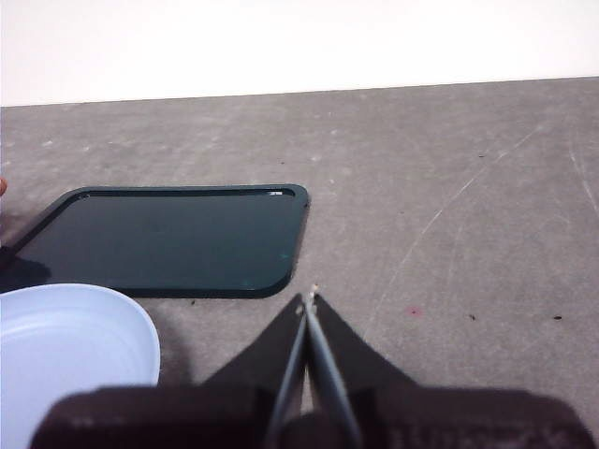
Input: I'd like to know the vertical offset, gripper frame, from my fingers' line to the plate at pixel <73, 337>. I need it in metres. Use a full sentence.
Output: In the gripper's frame, the plate at pixel <73, 337> sits relative to its pointing line, up or down, at 0.109 meters down.
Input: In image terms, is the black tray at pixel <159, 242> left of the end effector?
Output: Yes.
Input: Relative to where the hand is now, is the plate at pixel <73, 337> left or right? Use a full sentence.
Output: Relative to the end effector, the plate at pixel <73, 337> falls on the left.
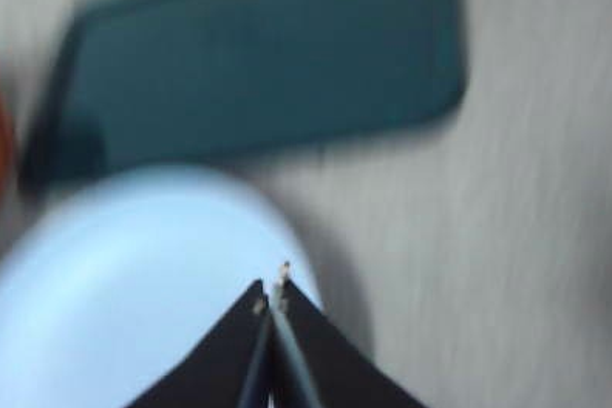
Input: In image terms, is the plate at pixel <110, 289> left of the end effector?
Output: Yes.
